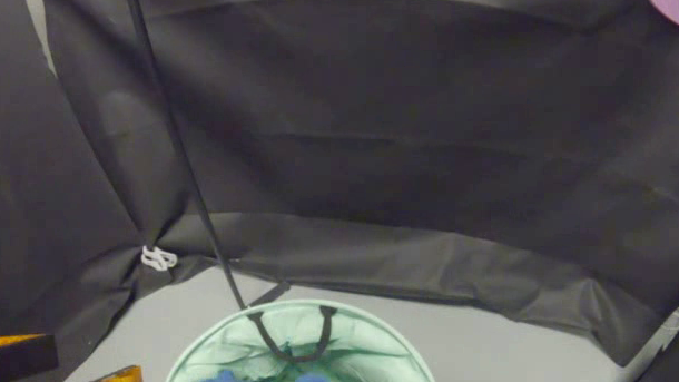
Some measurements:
**need distance the point at (248, 170) to the point at (433, 35)
Answer in millimeters.**
They're about 308 mm apart.

**Could you estimate how far the point at (248, 170) is from the camera? Answer in millimeters.**
478 mm.

**In terms of depth, which comes first from the camera: the point at (108, 77) or the point at (433, 35)?**
I'd say the point at (433, 35).

